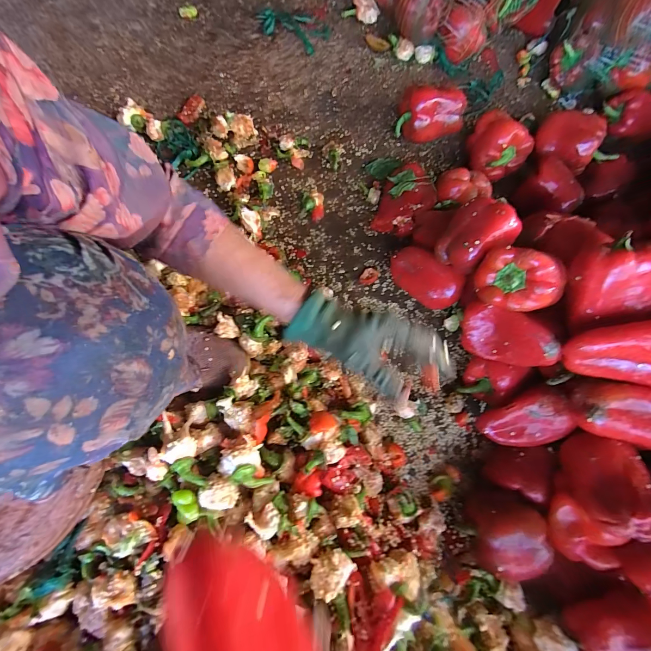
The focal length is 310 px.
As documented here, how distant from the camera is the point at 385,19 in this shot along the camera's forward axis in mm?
581

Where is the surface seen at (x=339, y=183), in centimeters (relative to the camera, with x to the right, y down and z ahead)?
(2.7, -26.5, 58.6)

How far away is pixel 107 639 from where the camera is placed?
1.004ft

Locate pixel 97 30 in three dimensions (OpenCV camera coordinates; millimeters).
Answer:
(-401, -519, 554)

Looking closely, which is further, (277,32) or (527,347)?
(277,32)

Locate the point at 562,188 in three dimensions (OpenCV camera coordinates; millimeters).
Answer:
(357, -207, 475)

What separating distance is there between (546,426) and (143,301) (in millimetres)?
457

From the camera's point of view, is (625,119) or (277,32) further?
(277,32)

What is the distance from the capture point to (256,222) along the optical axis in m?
0.528

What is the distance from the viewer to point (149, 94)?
22.60 inches

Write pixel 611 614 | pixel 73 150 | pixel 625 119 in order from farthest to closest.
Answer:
pixel 625 119, pixel 611 614, pixel 73 150

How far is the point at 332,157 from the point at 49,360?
0.572 m

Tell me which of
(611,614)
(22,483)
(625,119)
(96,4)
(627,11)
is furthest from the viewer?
(96,4)

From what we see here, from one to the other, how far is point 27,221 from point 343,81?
65.1 cm

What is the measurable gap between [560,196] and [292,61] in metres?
0.546

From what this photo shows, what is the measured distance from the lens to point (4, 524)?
0.919 feet

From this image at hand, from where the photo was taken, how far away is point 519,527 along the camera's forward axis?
0.375m

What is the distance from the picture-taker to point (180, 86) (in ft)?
1.926

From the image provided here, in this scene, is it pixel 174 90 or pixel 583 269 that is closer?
pixel 583 269

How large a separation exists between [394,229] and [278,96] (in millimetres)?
348

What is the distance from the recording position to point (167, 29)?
0.589 m

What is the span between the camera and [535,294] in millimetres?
349
